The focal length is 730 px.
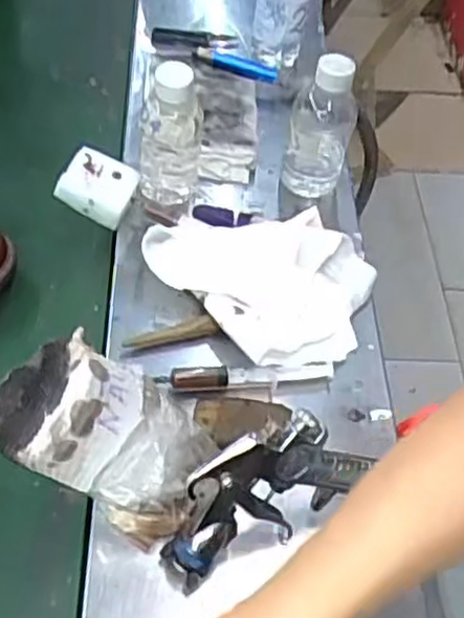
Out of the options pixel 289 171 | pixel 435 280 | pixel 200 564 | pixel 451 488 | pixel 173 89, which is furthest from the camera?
pixel 435 280

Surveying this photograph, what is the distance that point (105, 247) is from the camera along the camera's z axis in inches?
26.18

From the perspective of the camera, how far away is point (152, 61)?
0.817 meters

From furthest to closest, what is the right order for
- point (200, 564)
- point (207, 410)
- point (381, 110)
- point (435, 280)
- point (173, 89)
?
point (381, 110), point (435, 280), point (173, 89), point (207, 410), point (200, 564)

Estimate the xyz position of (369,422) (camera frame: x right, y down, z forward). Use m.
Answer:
(0.108, 0.090, 0.573)

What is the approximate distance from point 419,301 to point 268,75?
97.7 cm

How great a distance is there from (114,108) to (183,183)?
0.672 ft

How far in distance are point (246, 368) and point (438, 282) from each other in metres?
1.280

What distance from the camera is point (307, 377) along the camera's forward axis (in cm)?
58.3

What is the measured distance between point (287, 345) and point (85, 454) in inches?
8.90

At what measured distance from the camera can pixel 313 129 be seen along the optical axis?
0.693 metres

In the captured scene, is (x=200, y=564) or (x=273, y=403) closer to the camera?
(x=200, y=564)

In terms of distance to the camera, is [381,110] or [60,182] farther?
[381,110]

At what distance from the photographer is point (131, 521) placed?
48.0 cm

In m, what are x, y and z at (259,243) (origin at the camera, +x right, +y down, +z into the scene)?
(0.023, -0.055, 0.620)

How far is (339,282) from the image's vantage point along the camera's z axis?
2.106ft

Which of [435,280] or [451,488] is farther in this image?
[435,280]

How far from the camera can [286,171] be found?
0.715 metres

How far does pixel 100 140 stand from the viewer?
82.9cm

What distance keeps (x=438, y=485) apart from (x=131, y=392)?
0.646ft

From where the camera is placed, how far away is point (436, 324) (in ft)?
5.486

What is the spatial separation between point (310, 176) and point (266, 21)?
218mm

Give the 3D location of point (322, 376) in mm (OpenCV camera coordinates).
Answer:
(73, 55, 587)
